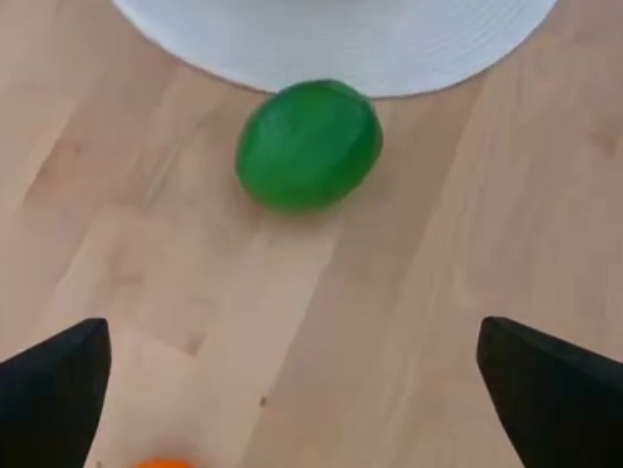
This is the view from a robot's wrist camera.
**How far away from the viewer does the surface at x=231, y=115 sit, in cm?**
34.2 cm.

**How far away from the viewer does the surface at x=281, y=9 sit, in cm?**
36.5 cm.

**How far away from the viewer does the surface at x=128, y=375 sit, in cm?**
29.1 cm.

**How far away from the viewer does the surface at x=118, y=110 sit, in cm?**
33.3 cm.

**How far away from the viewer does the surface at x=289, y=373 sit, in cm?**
30.4 cm.

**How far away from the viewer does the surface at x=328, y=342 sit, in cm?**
31.1 cm.

